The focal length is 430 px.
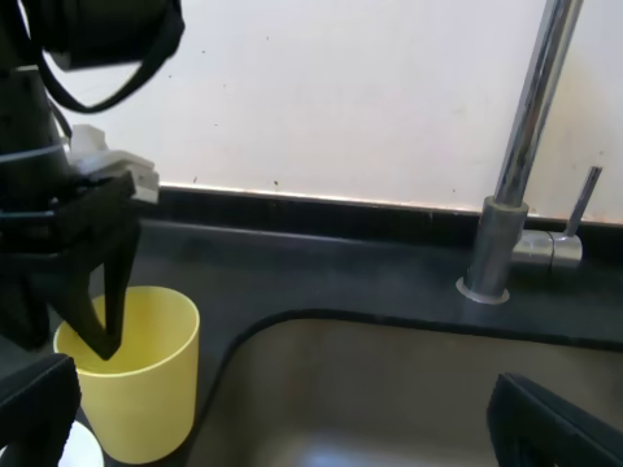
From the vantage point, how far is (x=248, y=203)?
0.496 meters

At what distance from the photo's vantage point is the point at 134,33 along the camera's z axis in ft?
0.637

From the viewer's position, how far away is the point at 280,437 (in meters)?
0.286

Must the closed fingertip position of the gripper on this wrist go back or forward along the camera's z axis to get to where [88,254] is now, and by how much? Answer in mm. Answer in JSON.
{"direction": "forward", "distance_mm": 90}

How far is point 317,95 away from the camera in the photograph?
1.484 ft

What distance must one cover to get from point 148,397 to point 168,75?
36.2cm

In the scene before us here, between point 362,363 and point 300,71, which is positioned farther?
point 300,71

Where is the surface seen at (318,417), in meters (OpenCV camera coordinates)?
(0.005, 0.133, 0.306)

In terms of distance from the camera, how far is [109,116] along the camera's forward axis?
1.583ft

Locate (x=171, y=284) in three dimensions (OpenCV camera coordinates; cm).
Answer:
(-13.6, 5.0, 40.4)

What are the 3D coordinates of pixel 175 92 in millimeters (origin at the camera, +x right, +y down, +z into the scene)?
(-151, -156, 463)

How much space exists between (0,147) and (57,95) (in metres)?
0.047

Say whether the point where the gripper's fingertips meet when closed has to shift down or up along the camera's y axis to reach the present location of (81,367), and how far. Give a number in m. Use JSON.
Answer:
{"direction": "down", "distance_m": 0.042}

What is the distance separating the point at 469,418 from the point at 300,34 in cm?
37.5

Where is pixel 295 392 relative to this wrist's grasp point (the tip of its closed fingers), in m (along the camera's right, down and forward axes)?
(-0.007, 0.088, 0.231)

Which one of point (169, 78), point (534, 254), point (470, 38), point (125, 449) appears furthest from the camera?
point (169, 78)

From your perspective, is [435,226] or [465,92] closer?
[465,92]

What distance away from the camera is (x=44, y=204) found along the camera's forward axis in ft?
0.595

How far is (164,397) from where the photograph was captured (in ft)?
0.718

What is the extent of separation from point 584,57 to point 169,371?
0.456m

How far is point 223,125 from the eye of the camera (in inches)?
18.69

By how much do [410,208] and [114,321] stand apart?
34.5 centimetres

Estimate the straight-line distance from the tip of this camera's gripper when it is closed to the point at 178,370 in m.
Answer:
0.143

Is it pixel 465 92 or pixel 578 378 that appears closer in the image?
pixel 578 378

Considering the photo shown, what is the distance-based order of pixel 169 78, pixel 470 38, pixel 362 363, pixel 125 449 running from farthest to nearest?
pixel 169 78
pixel 470 38
pixel 362 363
pixel 125 449

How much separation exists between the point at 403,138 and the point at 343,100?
2.99 inches

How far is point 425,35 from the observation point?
42.0 centimetres
